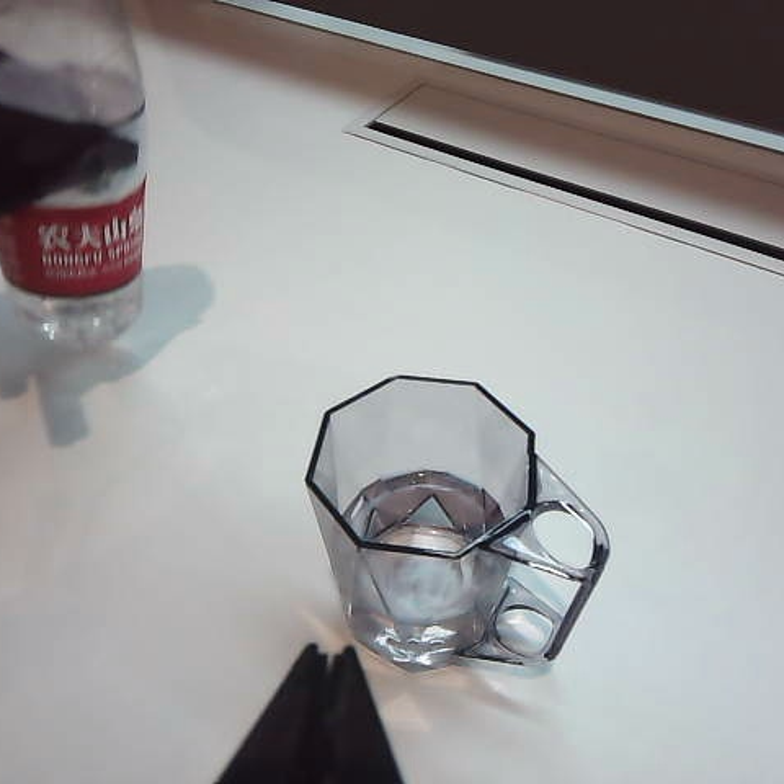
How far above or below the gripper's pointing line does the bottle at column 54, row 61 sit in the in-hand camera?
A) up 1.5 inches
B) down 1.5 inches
A) up 1.5 inches
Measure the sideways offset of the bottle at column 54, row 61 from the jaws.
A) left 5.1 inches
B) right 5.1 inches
A) left 5.1 inches
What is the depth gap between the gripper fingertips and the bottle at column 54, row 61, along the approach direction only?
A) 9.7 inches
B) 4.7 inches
A) 9.7 inches
